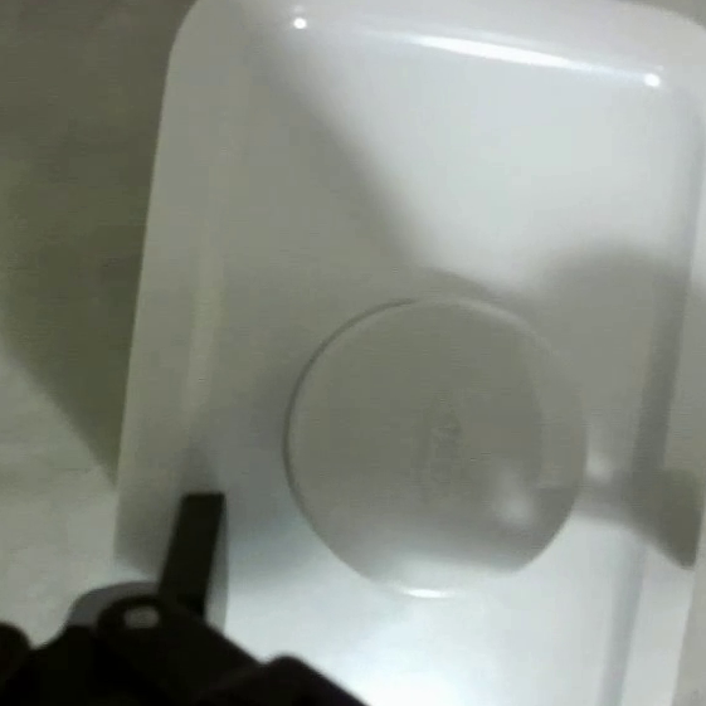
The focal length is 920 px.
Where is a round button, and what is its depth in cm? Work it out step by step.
Pixel: (436, 419)
Endpoints: (294, 488), (577, 398)
Span in pixels = sqrt((577 - 294)^2 + (488 - 398)^2) = 297 px
Physical span ≈ 5.5 cm
Depth = focal length * physical span / span in pixels = 920 * 5.5 / 297 = 17.0 cm
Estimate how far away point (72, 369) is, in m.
0.314
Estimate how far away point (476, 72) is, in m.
0.171
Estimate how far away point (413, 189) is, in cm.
17.3
